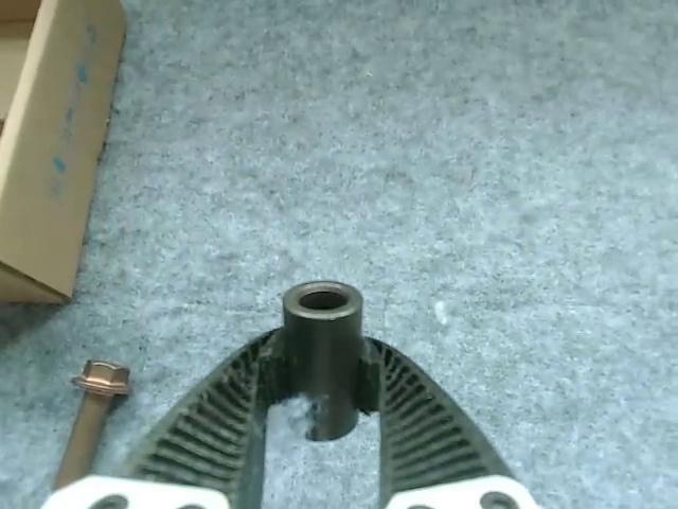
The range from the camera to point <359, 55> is 24 cm.
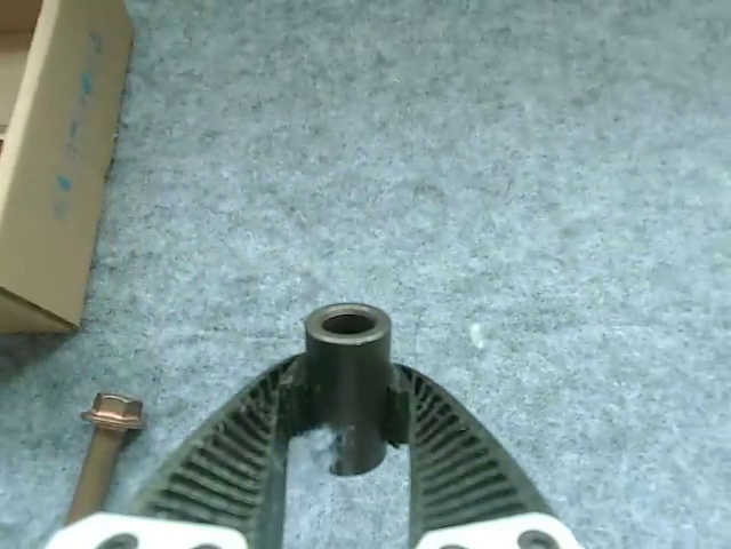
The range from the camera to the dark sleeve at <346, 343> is 10 cm.
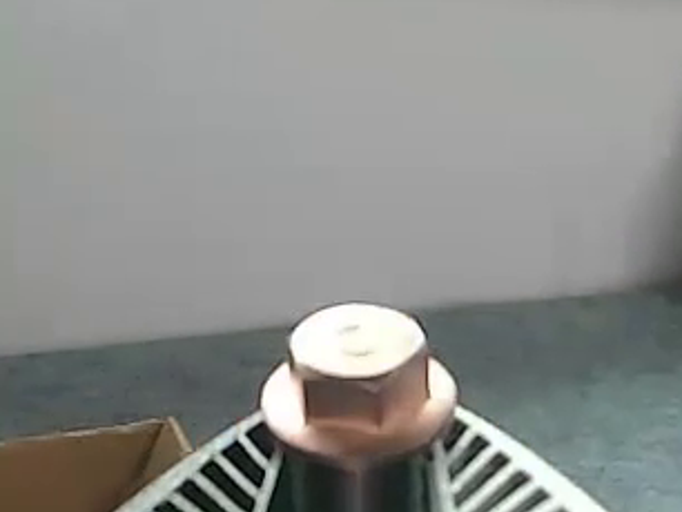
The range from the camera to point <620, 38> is 61 cm.
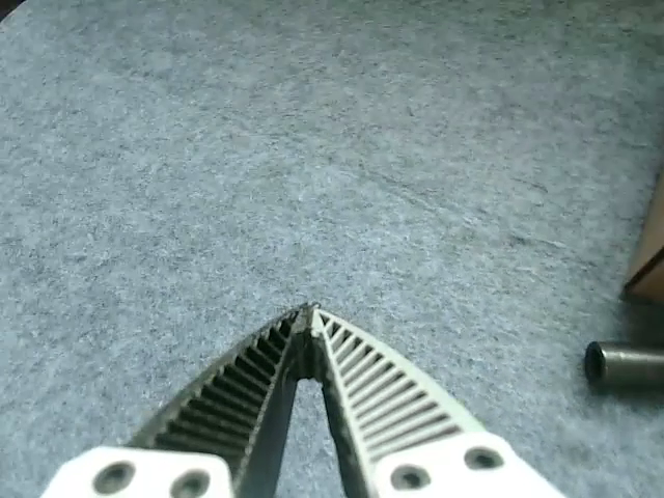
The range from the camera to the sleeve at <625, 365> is 17 cm.
